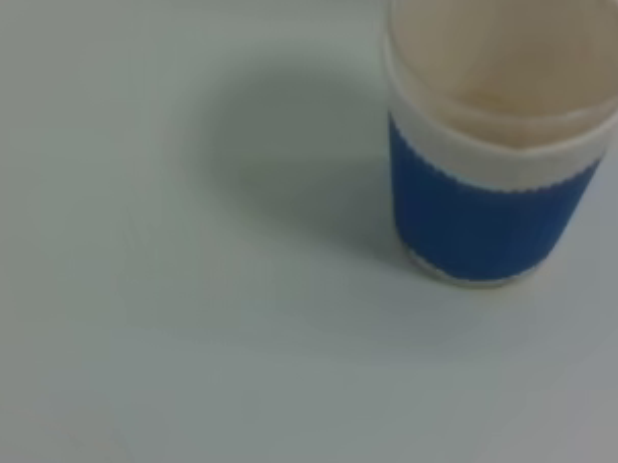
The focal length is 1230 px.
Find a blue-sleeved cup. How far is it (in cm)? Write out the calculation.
Location: (519, 31)
Opposite edges: (386, 48), (603, 156)
Apparent size = sqrt((603 - 386)^2 + (156 - 48)^2) = 242 px
Physical size ≈ 6.9 cm
Depth = focal length * physical size / apparent size = 1230 * 6.9 / 242 = 35.1 cm
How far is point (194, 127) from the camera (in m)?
0.46
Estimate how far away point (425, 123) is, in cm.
34.3
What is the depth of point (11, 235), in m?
0.43
